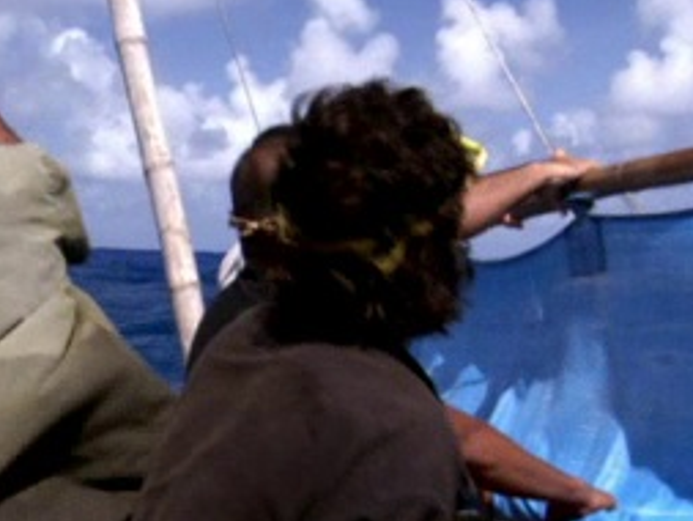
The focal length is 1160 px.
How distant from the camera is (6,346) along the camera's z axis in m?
2.24

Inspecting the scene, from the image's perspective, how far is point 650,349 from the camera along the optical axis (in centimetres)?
411

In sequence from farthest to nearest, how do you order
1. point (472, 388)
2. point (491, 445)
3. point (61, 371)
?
point (472, 388) → point (491, 445) → point (61, 371)

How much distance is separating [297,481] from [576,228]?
306 centimetres

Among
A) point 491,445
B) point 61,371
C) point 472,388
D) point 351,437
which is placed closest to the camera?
point 351,437

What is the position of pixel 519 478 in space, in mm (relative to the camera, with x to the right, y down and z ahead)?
(551, 700, 3751)

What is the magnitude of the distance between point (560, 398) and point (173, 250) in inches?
66.4

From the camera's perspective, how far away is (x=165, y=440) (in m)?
1.87

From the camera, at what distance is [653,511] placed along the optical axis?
3795 millimetres

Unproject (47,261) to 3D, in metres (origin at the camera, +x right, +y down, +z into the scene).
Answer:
(-0.64, 0.00, 2.47)

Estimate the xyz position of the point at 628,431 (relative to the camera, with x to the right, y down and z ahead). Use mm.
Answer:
(991, 607, 4168)

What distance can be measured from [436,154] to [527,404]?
326 cm

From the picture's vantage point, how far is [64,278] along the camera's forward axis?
2.49 metres

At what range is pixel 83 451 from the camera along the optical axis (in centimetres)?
237

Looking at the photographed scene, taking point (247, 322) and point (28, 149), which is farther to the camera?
point (28, 149)

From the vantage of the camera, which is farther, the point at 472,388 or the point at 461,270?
the point at 472,388

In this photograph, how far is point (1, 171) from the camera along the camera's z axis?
254cm

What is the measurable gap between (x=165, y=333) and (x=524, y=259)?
21.6 metres

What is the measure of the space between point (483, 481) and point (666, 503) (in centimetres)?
58

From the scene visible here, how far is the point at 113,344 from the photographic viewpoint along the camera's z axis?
2426mm

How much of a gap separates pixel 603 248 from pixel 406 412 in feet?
9.37

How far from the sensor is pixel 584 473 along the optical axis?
4280 mm

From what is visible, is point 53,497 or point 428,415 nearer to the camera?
point 428,415
